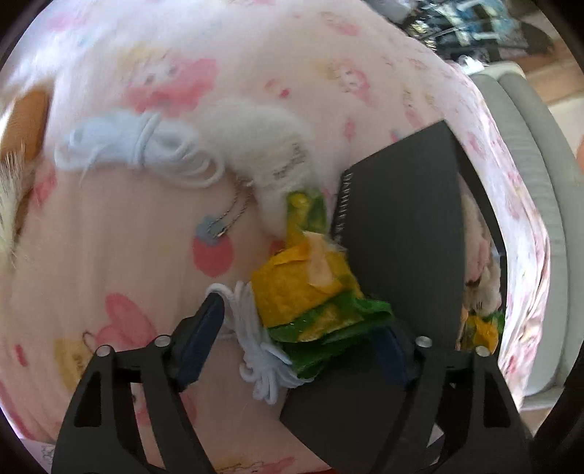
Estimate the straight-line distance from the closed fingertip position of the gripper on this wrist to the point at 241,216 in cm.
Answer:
5.6

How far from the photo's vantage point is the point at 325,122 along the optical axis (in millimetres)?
185

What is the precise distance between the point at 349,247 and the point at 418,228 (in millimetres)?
54

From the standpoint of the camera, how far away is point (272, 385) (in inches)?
4.49

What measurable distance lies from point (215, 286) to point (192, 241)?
0.094 feet

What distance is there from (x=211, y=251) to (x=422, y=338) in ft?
0.379

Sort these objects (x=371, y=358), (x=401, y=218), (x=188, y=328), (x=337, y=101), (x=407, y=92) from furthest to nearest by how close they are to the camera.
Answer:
1. (x=407, y=92)
2. (x=337, y=101)
3. (x=401, y=218)
4. (x=371, y=358)
5. (x=188, y=328)

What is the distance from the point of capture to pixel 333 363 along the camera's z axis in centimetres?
12.0

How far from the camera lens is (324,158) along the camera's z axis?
0.583ft

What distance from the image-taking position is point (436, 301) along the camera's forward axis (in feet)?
0.285

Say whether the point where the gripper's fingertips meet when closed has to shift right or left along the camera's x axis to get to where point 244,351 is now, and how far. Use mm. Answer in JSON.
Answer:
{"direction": "left", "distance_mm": 28}

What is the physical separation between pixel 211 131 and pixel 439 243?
14.0 cm

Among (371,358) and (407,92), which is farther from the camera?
(407,92)

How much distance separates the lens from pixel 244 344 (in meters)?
0.120

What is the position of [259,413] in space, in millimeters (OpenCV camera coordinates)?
(-23, 127, 124)

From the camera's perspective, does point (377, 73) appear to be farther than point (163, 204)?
Yes

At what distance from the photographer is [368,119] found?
0.222 meters

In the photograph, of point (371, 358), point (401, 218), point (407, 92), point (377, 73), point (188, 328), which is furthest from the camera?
point (407, 92)

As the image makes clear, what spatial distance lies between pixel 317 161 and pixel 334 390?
0.141m

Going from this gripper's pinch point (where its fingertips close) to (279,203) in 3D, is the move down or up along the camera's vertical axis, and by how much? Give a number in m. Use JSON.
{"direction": "up", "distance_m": 0.055}

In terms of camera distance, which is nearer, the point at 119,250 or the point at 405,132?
the point at 119,250

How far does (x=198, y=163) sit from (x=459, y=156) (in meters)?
0.197

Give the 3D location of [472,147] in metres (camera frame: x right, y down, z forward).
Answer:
(0.446, -0.222, 0.380)

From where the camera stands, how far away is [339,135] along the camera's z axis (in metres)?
0.192

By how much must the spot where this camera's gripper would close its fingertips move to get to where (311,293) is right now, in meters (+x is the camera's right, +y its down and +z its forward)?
(0.009, -0.011, -0.039)

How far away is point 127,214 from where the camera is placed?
99 mm

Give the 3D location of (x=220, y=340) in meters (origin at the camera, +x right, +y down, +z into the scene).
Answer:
(-0.042, 0.061, 0.118)
